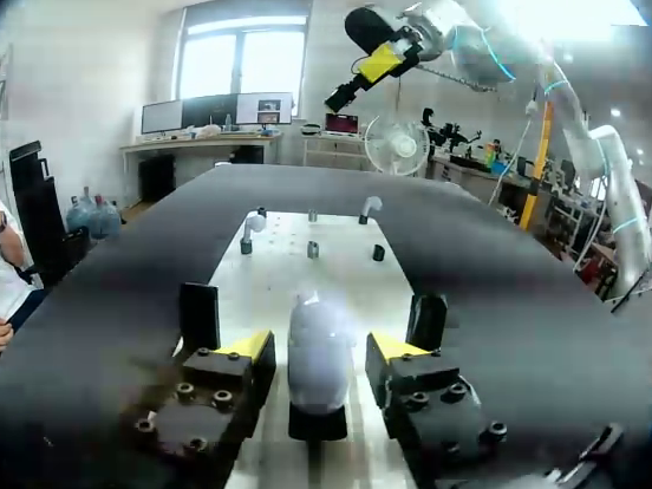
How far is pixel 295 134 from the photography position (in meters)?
2.432

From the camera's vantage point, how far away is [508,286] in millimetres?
206

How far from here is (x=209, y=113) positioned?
83.17 inches

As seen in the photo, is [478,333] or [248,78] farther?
[248,78]

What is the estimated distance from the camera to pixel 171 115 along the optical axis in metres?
2.047

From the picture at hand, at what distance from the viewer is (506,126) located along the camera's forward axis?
7.650 feet

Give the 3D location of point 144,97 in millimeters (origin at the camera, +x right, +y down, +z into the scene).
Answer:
(-2130, -1729, 1956)

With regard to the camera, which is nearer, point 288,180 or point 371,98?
point 288,180

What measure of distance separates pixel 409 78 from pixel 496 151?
1245 mm

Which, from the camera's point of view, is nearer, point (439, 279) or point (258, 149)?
point (439, 279)

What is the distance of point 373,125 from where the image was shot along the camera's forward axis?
110.1 cm

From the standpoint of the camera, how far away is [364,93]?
234.2 cm

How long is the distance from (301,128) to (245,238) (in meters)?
2.163

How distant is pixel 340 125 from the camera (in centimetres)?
232.3

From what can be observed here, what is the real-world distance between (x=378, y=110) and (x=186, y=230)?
272.5 centimetres

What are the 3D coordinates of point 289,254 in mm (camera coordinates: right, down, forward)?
(-32, 9, 220)

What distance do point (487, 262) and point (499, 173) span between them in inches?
68.25

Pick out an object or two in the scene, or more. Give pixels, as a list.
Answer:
- large bright window [243, 63]
